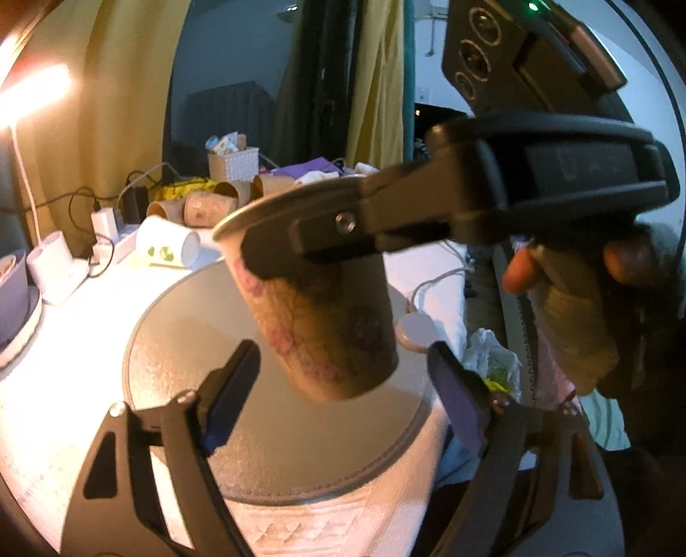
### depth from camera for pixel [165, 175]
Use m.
0.445 m

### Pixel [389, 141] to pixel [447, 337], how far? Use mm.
1129 mm

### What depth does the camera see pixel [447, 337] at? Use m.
0.257 m

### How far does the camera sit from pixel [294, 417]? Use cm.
17.1 cm

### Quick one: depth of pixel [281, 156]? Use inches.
46.7 in

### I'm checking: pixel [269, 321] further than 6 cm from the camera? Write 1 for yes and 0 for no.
1

